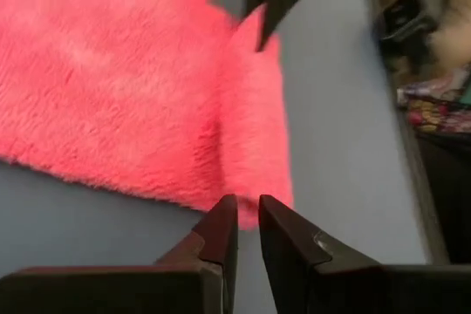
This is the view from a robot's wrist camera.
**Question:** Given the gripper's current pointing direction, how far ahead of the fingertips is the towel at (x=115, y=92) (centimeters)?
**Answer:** 6.1

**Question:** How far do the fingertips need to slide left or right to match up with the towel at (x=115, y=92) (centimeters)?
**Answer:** left: 6.8

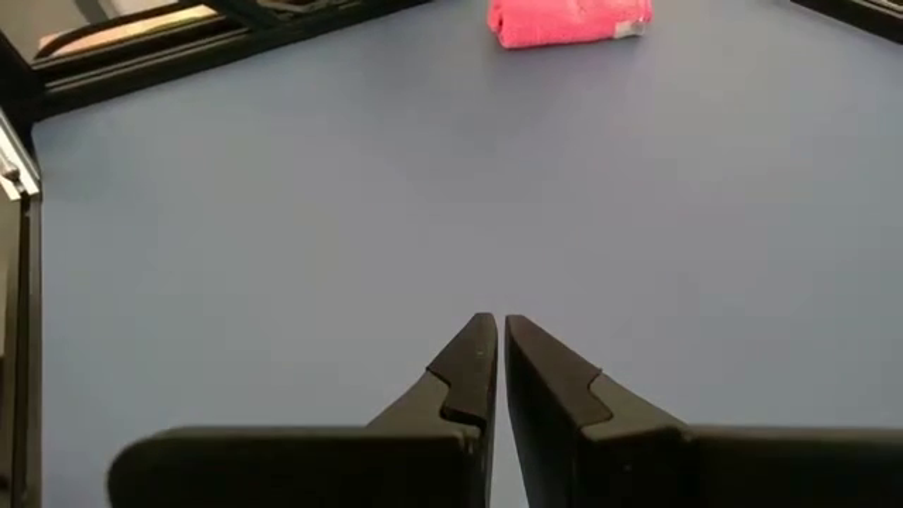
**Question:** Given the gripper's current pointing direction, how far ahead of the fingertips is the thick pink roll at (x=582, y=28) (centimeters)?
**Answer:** 41.2

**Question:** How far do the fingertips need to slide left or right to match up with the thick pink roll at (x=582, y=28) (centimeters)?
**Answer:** right: 11.6

